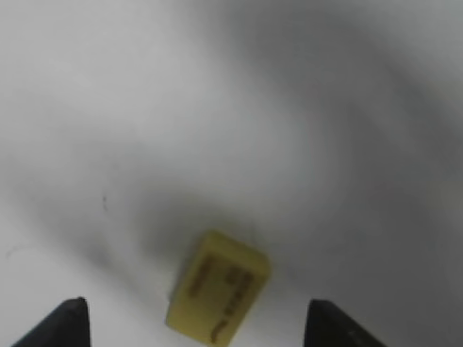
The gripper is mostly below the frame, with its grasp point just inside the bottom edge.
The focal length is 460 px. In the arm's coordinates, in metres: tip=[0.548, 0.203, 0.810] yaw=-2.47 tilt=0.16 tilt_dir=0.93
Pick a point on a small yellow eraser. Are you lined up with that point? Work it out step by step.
Small yellow eraser: pixel (218, 290)
Spot straight below the gripper: (207, 290)
Gap right in the picture ≈ 0.004 m
Gap up in the picture ≈ 0.000 m
Picture right, in the arm's axes = (cos(yaw), sin(yaw)) = (cos(-2.47), sin(-2.47)) = (-0.783, -0.622)
Picture up, in the arm's axes = (-sin(yaw), cos(yaw)) = (0.622, -0.783)
Move = gap right * picture right + gap up * picture up = 0.004 * (-0.783, -0.622) + 0.000 * (0.622, -0.783) = (-0.003, -0.002) m
Target = tip + move = (0.548, 0.203) + (-0.003, -0.002) = (0.545, 0.201) m
Distance to move = sqrt((-0.003)^2 + (-0.002)^2) = 0.004 m
Lined up (within 0.02 m)? 0.004 < 0.02, so yes
